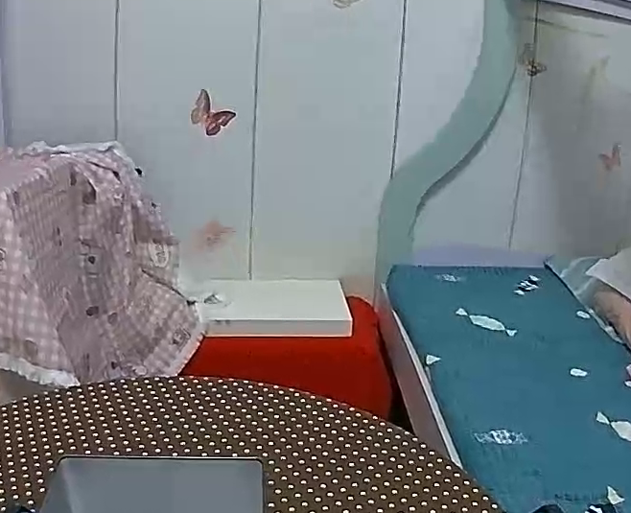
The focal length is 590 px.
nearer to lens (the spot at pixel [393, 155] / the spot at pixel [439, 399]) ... spot at pixel [439, 399]
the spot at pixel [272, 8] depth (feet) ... 5.0
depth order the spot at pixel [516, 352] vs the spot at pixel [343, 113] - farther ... spot at pixel [343, 113]
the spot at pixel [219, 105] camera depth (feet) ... 5.3
